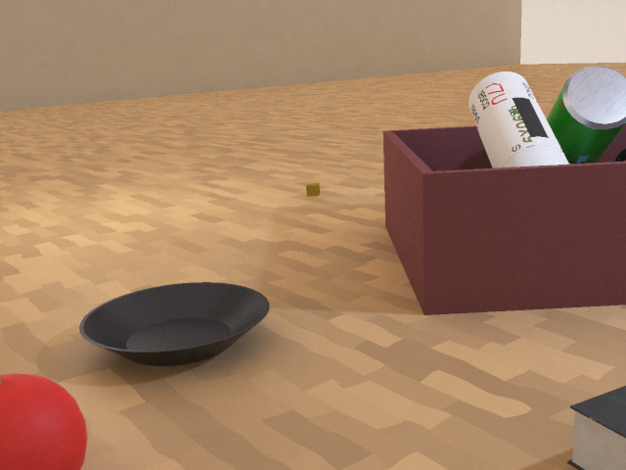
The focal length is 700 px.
Q: Please report the distance between the lens and the plate at (x=175, y=322). A rough figure will do. Spell it out.
A: fifty-nine centimetres
Q: the can at (x=591, y=113) vs the surface at (x=288, y=118), which is further away
A: the surface at (x=288, y=118)
Q: Estimate the real-world distance between the plate at (x=175, y=322) and the surface at (x=463, y=278). A rough figure will do. Spell it out.
A: twenty-four centimetres
Q: Could you tell me how far apart the can at (x=591, y=113) and the surface at (x=144, y=114) really are? A rough figure will do. Spell it out.
A: two hundred thirty-three centimetres
Q: Need depth of the surface at (x=144, y=114) from the camera. A rough figure will do. Spell it out.
A: two hundred seventy-nine centimetres
Q: Need the farther of the surface at (x=166, y=281) and the surface at (x=463, y=278) from the camera.
A: the surface at (x=166, y=281)
